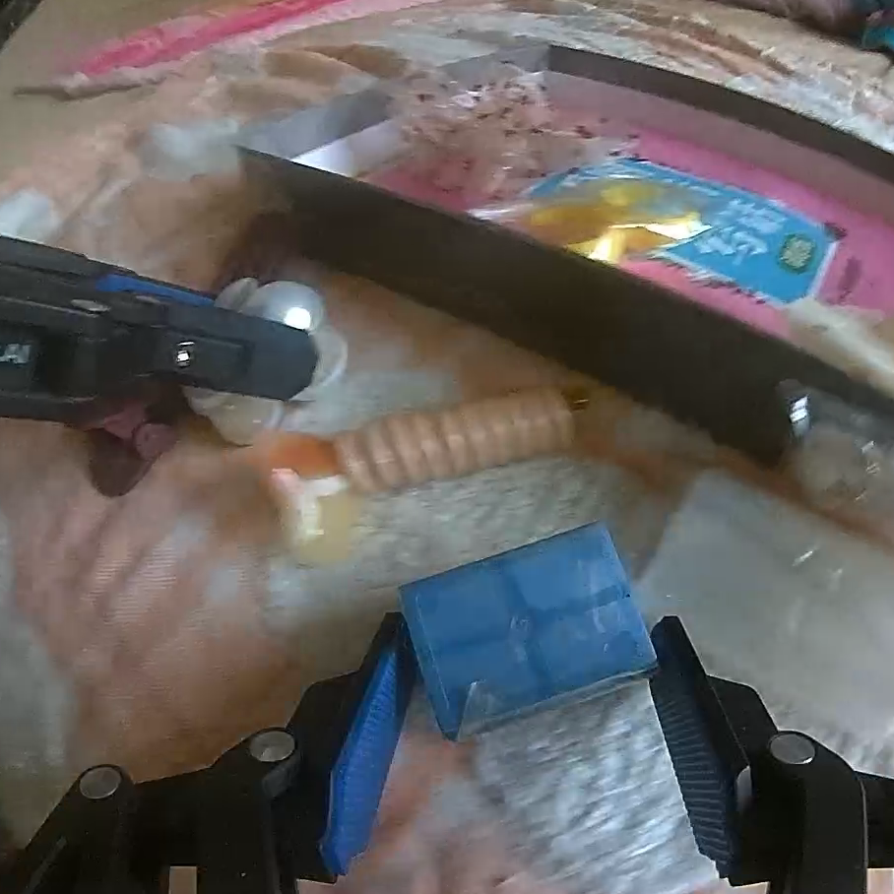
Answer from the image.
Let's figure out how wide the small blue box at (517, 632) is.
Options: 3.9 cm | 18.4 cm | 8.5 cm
3.9 cm
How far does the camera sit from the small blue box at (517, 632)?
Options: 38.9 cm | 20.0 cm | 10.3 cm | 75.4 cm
10.3 cm
